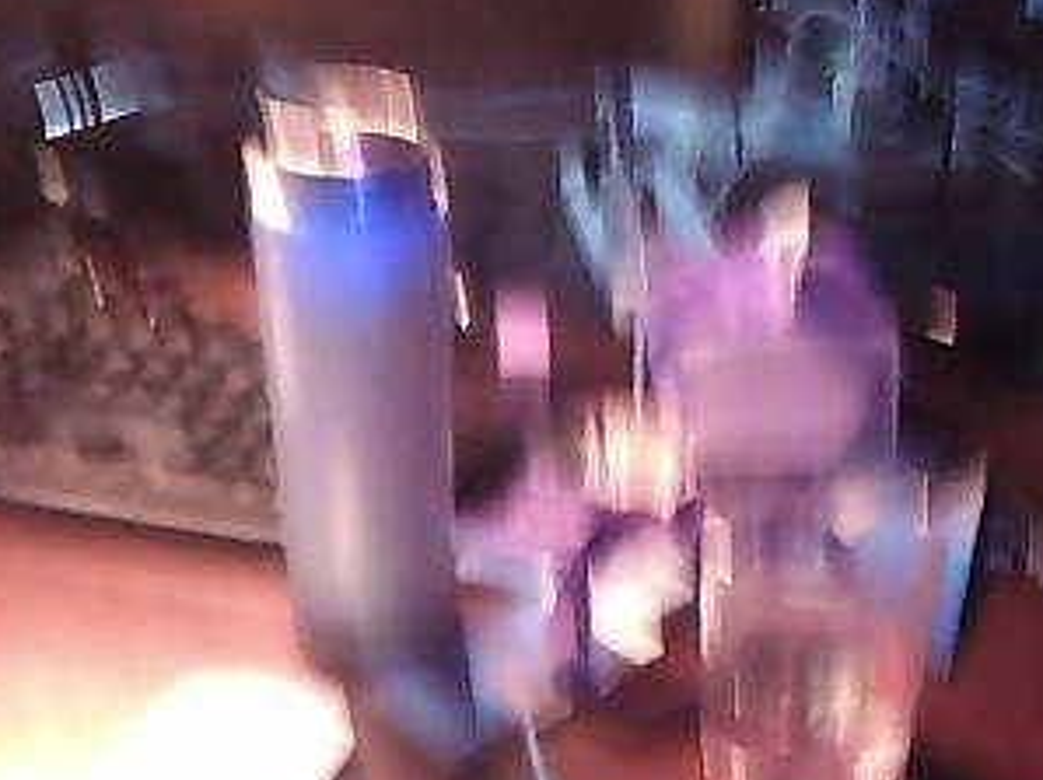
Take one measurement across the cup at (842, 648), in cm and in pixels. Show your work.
True span ≈ 7.2 cm
Opposite edges: (701, 648), (925, 648)
Apparent span = 925 - 701 = 224 px
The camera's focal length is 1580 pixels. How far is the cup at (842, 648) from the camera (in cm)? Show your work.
Depth = focal length * true span / apparent span = 1580 * 7.2 / 224 = 50.8 cm
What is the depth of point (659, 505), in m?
0.696
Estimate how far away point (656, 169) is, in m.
1.029
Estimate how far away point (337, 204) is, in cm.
51.0
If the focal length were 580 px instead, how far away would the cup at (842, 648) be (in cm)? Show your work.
Depth = focal length * true span / apparent span = 580 * 7.2 / 224 = 18.6 cm
